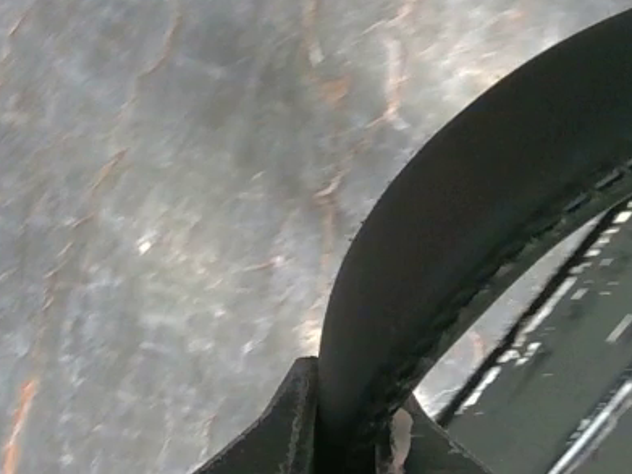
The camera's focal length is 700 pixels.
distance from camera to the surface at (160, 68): 30 cm
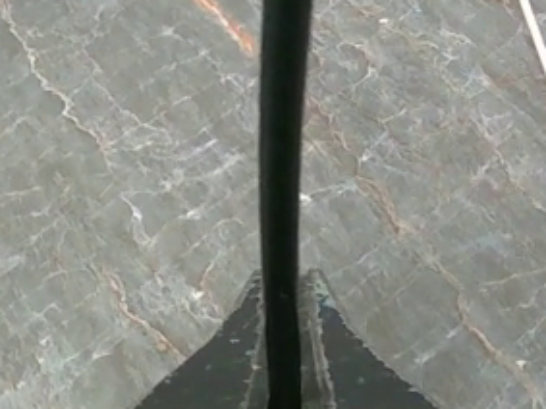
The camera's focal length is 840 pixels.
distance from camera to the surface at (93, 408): 29 cm
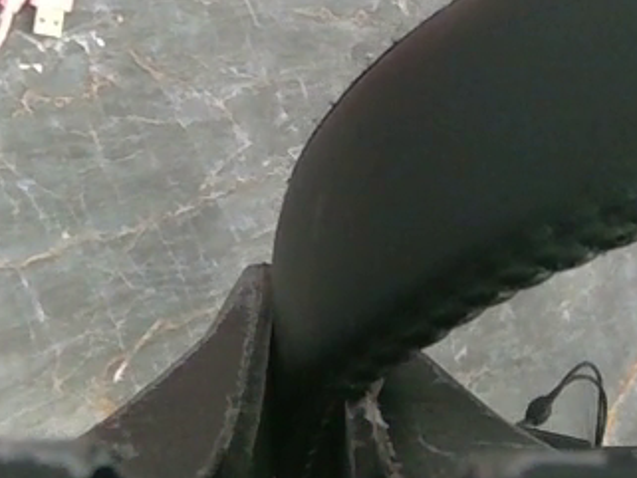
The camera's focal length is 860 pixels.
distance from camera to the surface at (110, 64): 39 cm
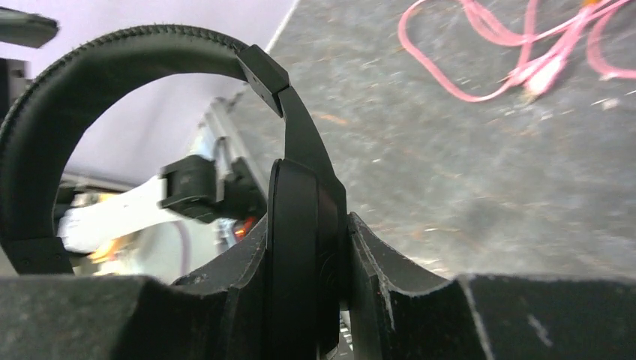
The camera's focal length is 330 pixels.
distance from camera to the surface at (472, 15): 36 cm
